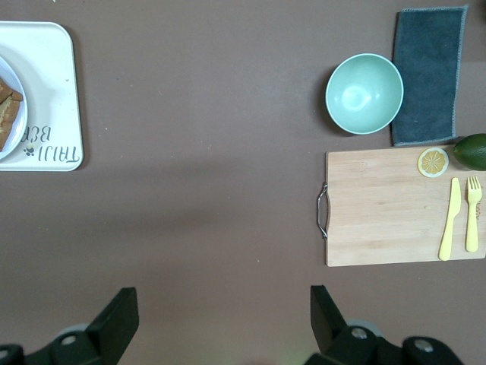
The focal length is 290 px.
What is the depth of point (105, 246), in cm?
60.4
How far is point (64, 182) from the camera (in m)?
0.578
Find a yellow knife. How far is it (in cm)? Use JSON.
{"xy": [454, 201], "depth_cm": 57.3}
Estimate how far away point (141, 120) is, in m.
0.555
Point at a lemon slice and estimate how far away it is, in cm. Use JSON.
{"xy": [433, 163], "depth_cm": 55.7}
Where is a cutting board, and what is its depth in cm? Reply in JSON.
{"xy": [387, 211], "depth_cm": 57.8}
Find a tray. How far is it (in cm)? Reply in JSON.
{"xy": [36, 49], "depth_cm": 52.9}
